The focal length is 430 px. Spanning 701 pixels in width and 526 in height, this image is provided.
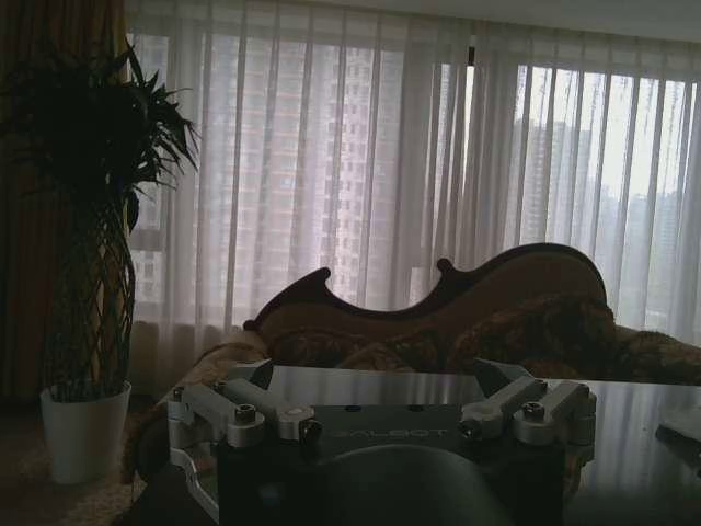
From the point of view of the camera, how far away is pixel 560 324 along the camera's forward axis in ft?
5.719

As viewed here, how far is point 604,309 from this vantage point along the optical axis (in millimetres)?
1769

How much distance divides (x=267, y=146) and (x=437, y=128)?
0.999 meters

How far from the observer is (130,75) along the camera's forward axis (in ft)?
7.610

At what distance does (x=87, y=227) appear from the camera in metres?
1.716

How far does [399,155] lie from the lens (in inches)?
99.55

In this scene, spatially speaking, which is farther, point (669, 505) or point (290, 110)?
point (290, 110)

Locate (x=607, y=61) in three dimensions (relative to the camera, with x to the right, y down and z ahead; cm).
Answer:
(156.3, -126.5, 261.4)

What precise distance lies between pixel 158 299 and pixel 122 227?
0.834 m

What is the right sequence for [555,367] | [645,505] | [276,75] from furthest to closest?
[276,75], [555,367], [645,505]

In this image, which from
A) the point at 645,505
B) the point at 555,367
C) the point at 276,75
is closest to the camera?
the point at 645,505

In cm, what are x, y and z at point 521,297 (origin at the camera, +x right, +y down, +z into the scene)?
(75.6, 12.8, 191.3)

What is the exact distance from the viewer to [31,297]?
7.371 feet

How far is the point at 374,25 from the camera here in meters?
2.471

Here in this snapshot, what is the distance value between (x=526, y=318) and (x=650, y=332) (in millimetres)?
506

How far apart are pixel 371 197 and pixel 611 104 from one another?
5.246ft

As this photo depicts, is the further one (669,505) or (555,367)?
(555,367)

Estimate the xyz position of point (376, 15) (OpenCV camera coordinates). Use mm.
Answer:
(142, -1459, 2473)

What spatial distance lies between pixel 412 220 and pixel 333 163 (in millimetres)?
569

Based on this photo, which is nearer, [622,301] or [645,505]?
[645,505]

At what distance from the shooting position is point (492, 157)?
260.0cm

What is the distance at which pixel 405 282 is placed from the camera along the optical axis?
2574 millimetres

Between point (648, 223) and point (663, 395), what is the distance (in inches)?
95.56
